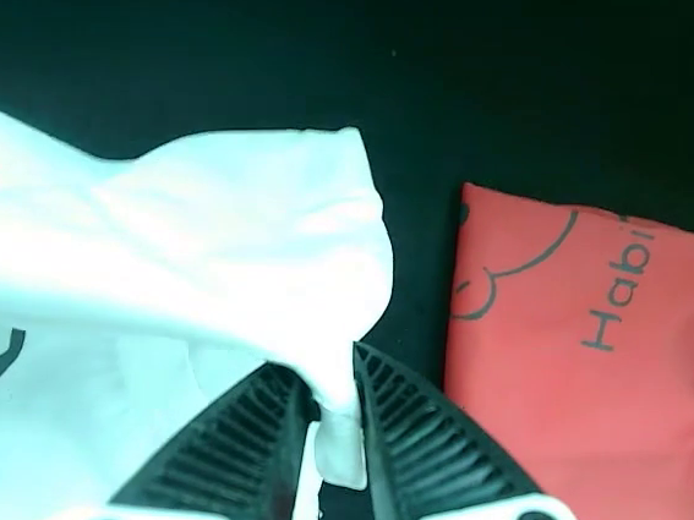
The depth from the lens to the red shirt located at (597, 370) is 23.5 cm.
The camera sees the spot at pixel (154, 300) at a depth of 13.2 cm.
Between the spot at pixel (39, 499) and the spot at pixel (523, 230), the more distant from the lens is the spot at pixel (523, 230).
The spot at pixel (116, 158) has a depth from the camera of 22.9 cm.
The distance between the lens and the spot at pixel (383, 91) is 25.4 cm.
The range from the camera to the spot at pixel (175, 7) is 24.1 cm.
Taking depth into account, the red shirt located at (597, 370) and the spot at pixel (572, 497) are 5.3 cm apart.
